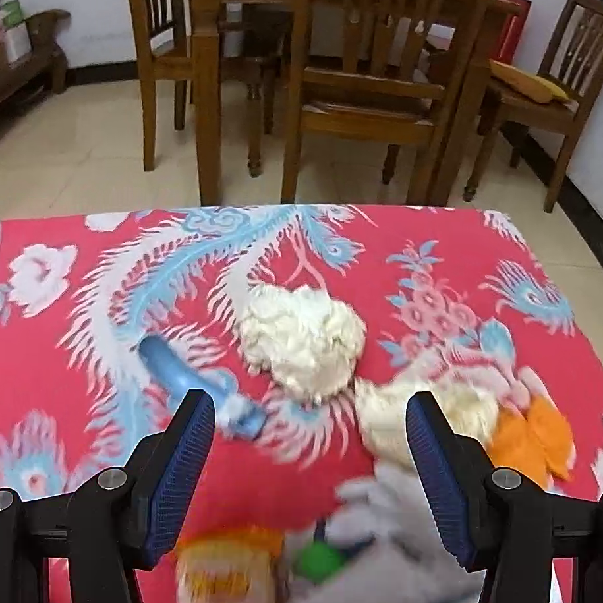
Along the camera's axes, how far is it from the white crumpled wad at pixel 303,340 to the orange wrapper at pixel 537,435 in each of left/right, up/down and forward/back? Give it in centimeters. Right 12.7 cm, down 5.6 cm, back 0.1 cm
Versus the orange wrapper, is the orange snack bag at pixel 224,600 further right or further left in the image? Left
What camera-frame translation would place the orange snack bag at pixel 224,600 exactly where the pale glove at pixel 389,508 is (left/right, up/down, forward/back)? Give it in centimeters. Right 6.4 cm, up 3.4 cm, forward 2.1 cm
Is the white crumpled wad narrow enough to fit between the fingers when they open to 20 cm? Yes
